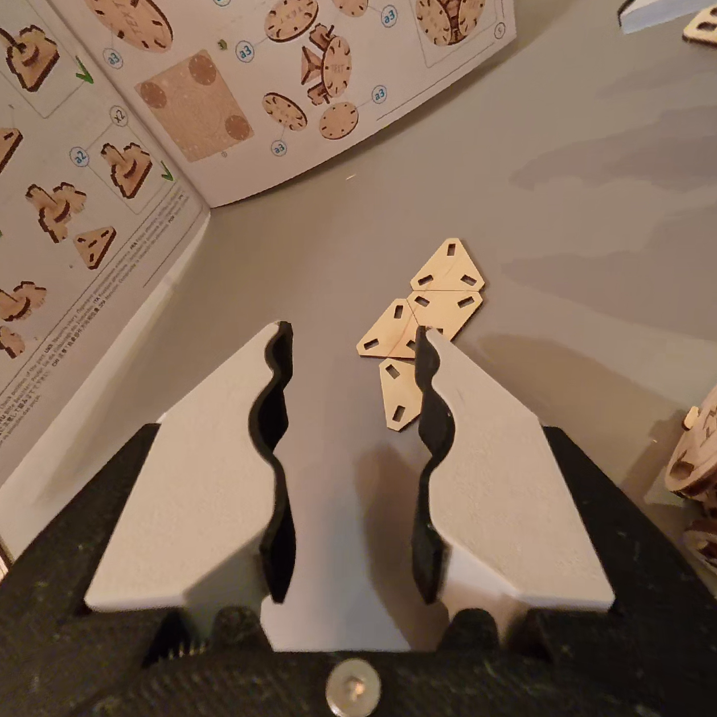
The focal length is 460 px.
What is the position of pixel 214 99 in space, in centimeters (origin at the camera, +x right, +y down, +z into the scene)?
(-6.4, -11.5, 21.2)

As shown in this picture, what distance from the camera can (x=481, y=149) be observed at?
216 mm

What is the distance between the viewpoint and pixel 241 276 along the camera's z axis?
0.738ft

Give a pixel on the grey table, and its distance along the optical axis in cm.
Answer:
(585, 197), 18.9 cm

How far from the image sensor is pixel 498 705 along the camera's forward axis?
4.7cm

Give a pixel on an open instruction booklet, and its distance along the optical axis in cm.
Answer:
(111,37), 18.9 cm

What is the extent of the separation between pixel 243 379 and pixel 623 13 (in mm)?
140

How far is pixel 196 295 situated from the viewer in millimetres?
228

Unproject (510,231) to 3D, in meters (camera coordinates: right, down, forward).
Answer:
(0.063, -0.052, 0.193)

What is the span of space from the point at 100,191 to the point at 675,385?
0.774 feet

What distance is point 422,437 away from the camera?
0.113 m

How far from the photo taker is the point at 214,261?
0.235 m

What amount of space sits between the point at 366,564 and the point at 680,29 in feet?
0.876

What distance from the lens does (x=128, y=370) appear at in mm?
219

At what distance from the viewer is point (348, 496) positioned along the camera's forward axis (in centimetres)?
16.3

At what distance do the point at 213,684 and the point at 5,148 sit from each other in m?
0.205
